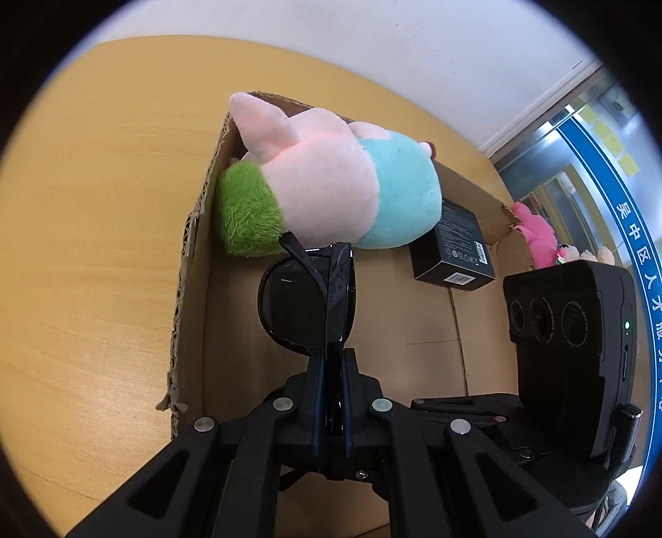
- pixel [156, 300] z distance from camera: 13.9 cm
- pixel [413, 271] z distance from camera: 24.9 cm
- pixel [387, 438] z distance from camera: 6.6 cm
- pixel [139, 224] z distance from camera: 14.7 cm
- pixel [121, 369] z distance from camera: 11.1 cm
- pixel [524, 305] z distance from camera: 9.7 cm
